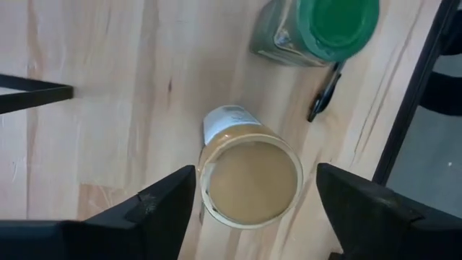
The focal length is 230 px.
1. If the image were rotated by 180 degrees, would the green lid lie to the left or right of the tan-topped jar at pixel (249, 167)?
left
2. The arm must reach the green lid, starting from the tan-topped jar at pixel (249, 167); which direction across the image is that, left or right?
right
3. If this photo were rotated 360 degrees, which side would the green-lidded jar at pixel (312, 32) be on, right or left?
right
